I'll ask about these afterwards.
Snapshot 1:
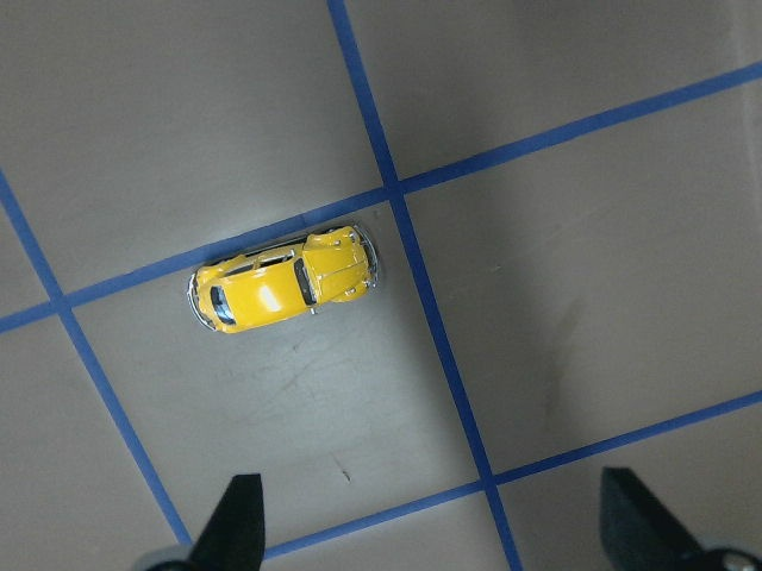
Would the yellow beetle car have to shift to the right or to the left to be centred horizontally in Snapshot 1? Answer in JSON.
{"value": "right"}
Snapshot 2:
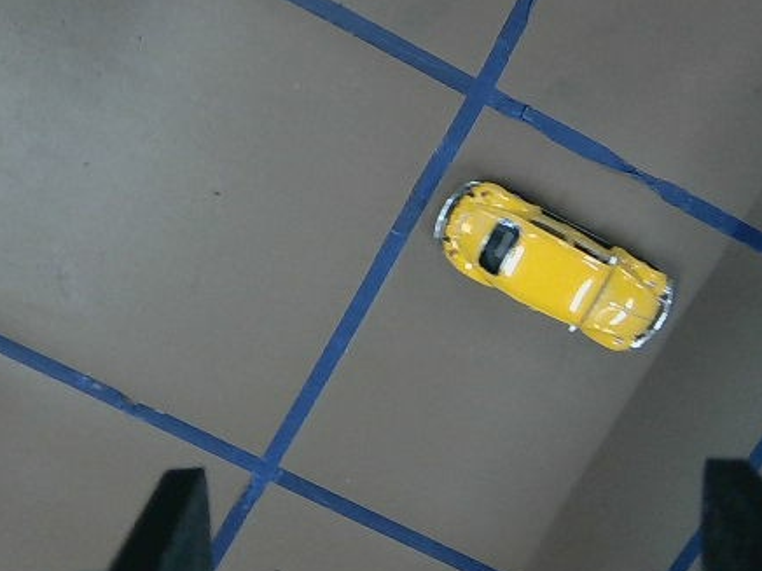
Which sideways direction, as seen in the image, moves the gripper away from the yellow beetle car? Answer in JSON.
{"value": "left"}
